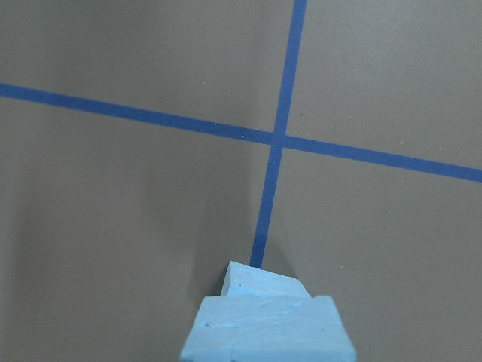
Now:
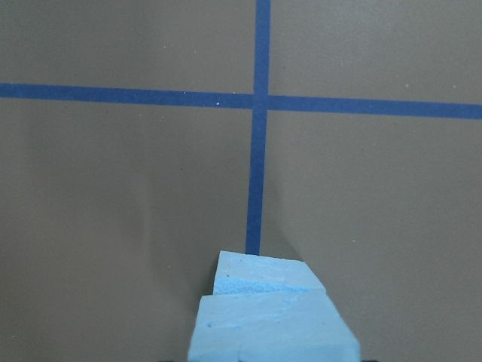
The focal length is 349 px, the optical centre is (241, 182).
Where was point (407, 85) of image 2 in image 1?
[401, 142]
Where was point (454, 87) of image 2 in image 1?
[440, 148]
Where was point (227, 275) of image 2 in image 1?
[240, 284]
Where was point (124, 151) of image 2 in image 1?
[157, 167]
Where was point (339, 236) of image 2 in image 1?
[330, 261]
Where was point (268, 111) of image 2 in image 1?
[283, 149]
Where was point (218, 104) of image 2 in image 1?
[242, 137]
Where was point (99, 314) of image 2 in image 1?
[116, 303]
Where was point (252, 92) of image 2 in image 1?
[272, 131]
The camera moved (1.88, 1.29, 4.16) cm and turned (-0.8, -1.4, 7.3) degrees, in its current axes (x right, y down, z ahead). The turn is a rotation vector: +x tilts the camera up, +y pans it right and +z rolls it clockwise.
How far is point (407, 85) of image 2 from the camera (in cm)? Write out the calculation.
Same point in image 1: (401, 142)
Lens distortion: small
Without the rotation = (401, 142) rotated by (0.8, 1.4, -7.3) degrees = (405, 116)
Parallax in y = 116 - 85 = 31 px
Pixels from centre = 116 - 182 = -66 px
Depth = (focal length * move down - pixels from centre * move ahead) / parallax = (349 * 1.29 - (-66) * 4.16) / 31 = (450.21 - (-274.56)) / 31 = 724.77 / 31 = 23.4 cm
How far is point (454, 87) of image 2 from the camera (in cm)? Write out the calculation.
Same point in image 1: (440, 148)
Lens distortion: small
Without the rotation = (440, 148) rotated by (0.8, 1.4, -7.3) degrees = (445, 117)
Parallax in y = 117 - 87 = 30 px
Pixels from centre = 117 - 182 = -65 px
Depth = (focal length * move down - pixels from centre * move ahead) / parallax = (349 * 1.29 - (-65) * 4.16) / 30 = (450.21 - (-270.4)) / 30 = 720.61 / 30 = 24.0 cm
